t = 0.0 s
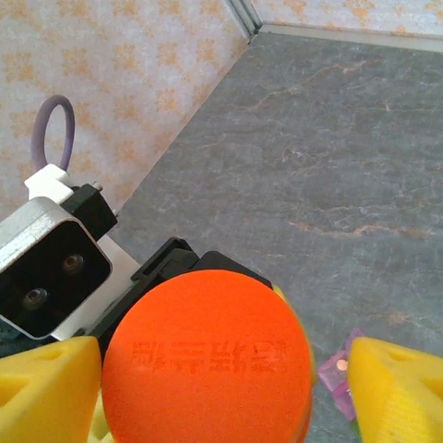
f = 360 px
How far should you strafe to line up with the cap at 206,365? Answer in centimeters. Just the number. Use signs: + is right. -0.4
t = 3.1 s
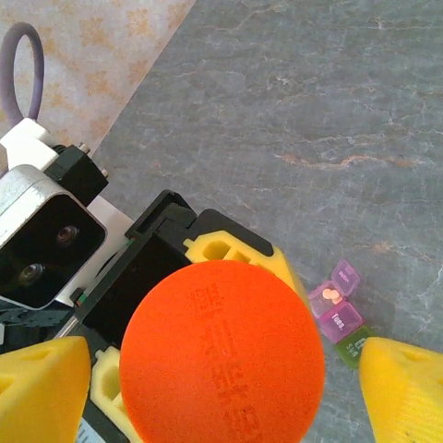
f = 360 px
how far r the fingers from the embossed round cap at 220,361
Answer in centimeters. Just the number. 0.8
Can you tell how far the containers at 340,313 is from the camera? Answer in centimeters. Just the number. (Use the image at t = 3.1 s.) 37.1
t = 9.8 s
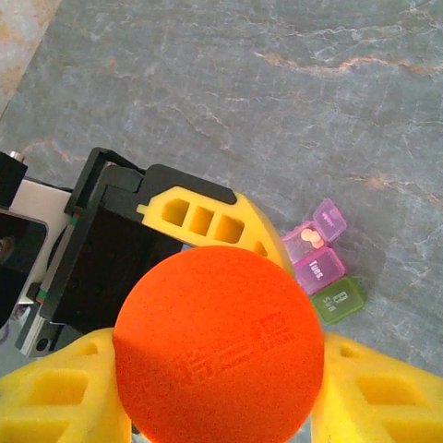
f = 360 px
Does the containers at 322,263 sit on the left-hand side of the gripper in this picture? No
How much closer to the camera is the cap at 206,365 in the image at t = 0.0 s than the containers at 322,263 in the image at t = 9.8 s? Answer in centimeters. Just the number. 22.6
